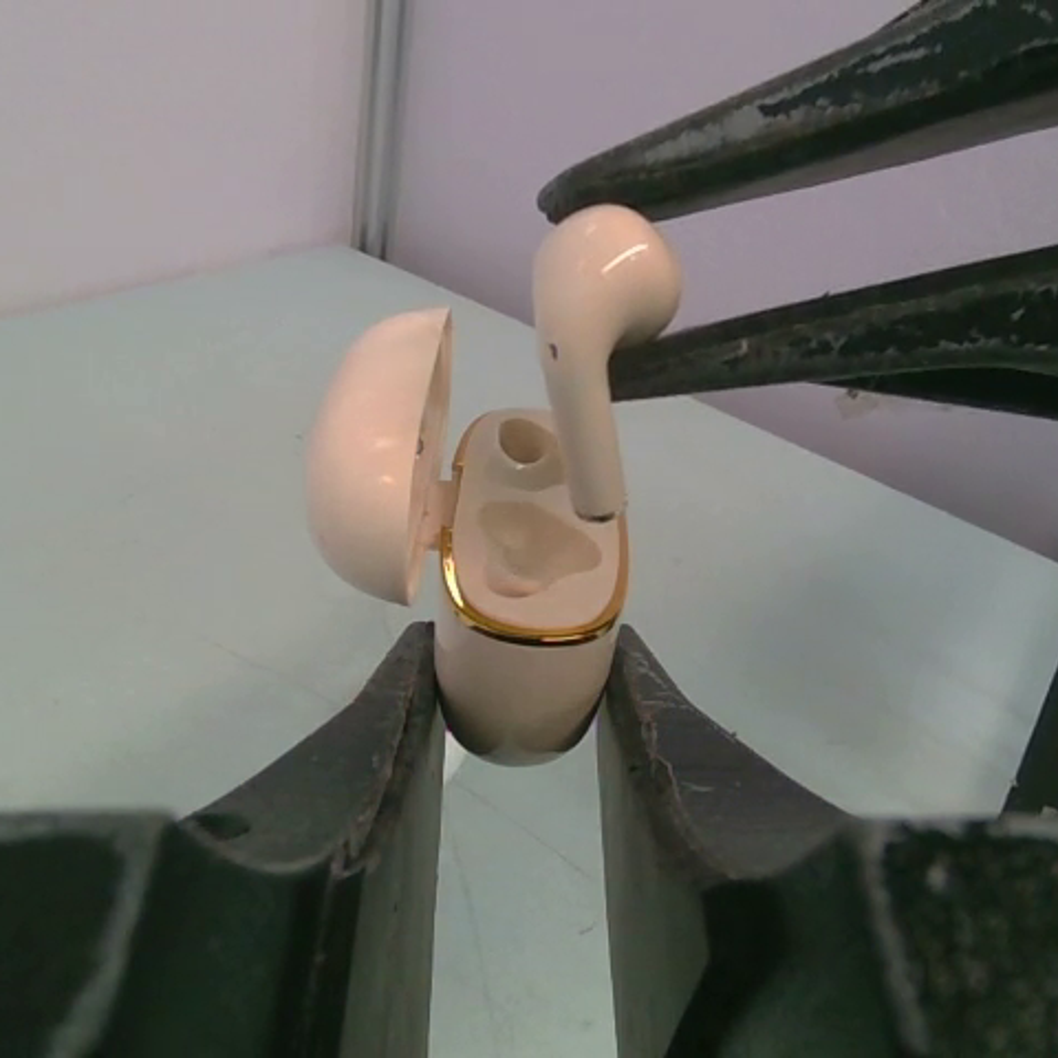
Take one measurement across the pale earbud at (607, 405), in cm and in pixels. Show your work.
Real span ~ 3.4 cm
Endpoints: (607, 206), (607, 519)
Span in the image = 519 - 206 = 313 px
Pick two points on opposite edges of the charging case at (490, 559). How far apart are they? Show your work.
Real span ~ 5.0 cm
Endpoints: (344, 361), (596, 703)
Span in the image = sqrt((596 - 344)**2 + (703 - 361)**2) = 425 px
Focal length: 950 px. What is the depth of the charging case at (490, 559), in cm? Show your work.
Distance = focal length * real span / span in the image = 950 * 5.0 / 425 = 11.2 cm
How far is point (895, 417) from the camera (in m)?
0.713
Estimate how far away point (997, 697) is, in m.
0.508
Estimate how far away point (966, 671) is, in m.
0.523
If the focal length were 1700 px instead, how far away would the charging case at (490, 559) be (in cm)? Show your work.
Distance = focal length * real span / span in the image = 1700 * 5.0 / 425 = 20.0 cm
